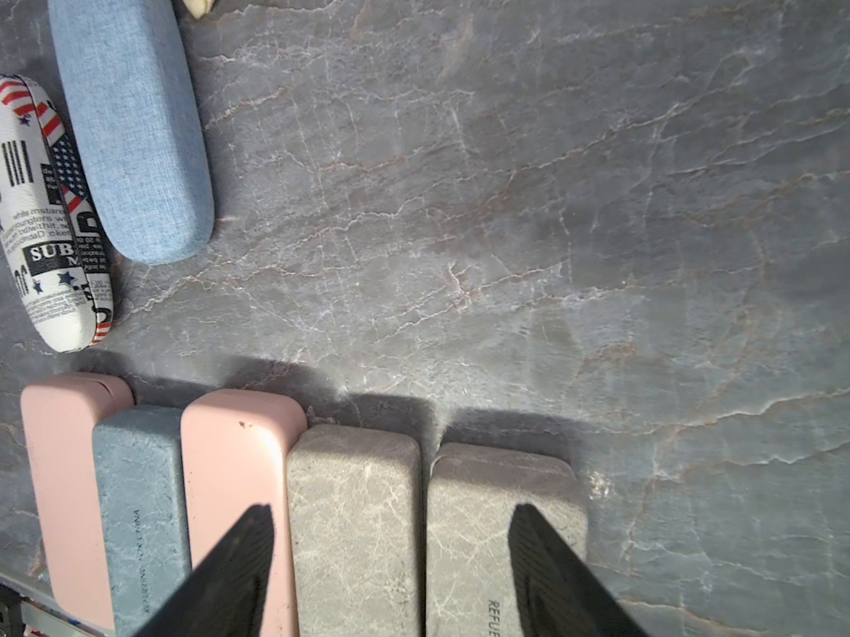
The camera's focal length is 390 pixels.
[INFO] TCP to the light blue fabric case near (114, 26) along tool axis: 0.157 m.
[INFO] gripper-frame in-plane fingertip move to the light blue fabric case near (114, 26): Left by 0.132 m, up by 0.120 m.
